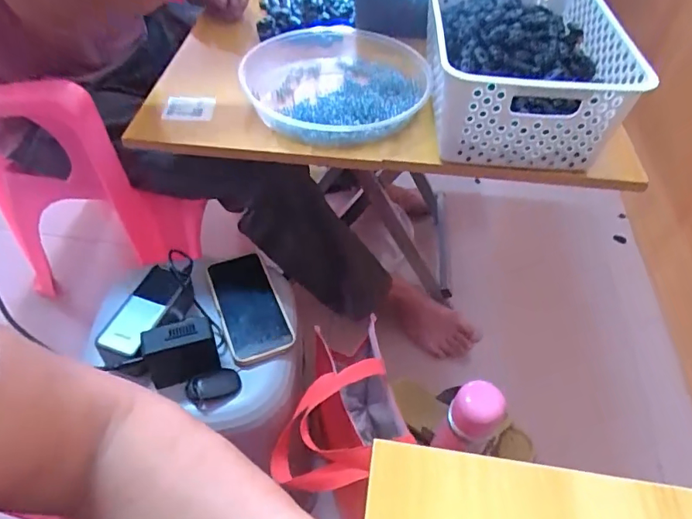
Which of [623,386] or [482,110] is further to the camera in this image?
[623,386]

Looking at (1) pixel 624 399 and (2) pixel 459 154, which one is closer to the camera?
(2) pixel 459 154

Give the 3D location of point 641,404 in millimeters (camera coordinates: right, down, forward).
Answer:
(714, 351, 1212)

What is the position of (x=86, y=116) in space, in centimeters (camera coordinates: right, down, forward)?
(-33.7, -18.5, 65.1)

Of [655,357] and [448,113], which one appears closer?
[448,113]

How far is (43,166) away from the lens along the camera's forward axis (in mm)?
750

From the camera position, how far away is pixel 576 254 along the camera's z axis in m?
1.235

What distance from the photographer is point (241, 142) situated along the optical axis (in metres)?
0.569

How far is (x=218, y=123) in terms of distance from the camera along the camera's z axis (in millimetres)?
600

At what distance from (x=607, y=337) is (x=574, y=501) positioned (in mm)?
1054

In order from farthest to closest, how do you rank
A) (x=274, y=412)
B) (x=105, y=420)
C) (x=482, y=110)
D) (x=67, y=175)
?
(x=67, y=175)
(x=274, y=412)
(x=482, y=110)
(x=105, y=420)

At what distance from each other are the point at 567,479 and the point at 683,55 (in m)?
1.123

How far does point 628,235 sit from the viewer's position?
118.7 cm

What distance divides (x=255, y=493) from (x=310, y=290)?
633 millimetres

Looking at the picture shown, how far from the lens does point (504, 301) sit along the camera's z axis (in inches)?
51.70

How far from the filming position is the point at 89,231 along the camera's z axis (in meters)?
1.089

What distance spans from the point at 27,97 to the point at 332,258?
0.484 meters

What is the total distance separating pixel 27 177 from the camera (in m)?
0.791

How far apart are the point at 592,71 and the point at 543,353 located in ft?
3.018

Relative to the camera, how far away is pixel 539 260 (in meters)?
1.274

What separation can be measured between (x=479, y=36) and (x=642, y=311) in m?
0.923

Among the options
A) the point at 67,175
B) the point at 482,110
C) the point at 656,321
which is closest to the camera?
the point at 482,110

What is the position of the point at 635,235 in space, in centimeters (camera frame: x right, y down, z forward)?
(70.7, -5.8, 122.8)
